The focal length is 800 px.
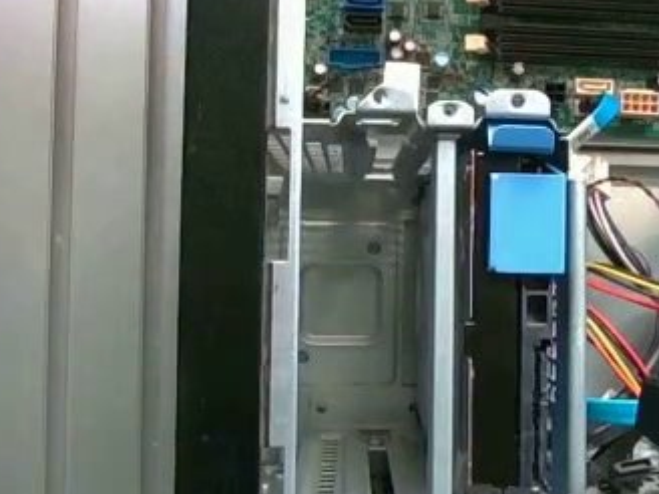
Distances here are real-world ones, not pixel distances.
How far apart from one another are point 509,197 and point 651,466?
0.549 feet

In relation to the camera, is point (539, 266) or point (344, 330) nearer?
point (539, 266)

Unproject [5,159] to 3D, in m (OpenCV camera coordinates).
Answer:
(-0.140, -0.039, 0.369)

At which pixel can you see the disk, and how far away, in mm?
(501,386), 208 mm

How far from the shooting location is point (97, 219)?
368 mm

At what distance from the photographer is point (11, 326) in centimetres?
36.9

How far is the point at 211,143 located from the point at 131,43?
7.87 inches

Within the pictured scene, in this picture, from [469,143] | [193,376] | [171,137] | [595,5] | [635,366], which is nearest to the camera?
[193,376]

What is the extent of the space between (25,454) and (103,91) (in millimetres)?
162

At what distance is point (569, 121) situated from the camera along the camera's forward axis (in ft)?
1.114

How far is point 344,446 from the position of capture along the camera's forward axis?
1.072 feet

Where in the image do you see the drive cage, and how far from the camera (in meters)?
(340, 306), 0.360 meters

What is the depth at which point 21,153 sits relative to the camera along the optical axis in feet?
1.209

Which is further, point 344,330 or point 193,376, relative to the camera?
point 344,330

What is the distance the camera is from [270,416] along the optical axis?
0.195 meters

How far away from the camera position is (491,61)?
13.42 inches

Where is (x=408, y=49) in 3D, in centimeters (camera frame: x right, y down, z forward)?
(3.4, -8.4, 33.4)

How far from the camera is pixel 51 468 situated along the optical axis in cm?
36.9

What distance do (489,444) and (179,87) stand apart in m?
0.229
